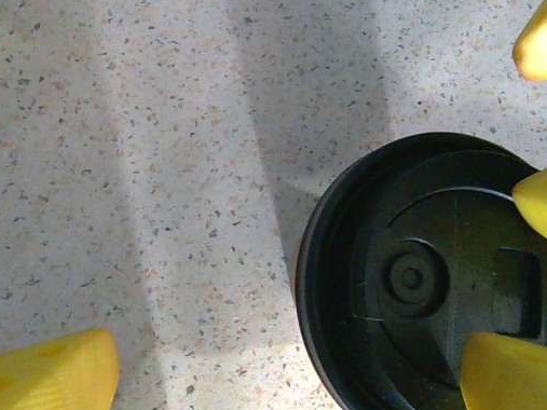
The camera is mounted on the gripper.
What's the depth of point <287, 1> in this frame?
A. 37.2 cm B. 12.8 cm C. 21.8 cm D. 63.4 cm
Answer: C.
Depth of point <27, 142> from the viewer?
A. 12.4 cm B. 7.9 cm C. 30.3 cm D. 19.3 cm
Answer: D.
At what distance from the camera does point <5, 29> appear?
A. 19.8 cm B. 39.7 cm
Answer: A.
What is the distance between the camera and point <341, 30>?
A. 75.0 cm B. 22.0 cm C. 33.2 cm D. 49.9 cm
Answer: B.
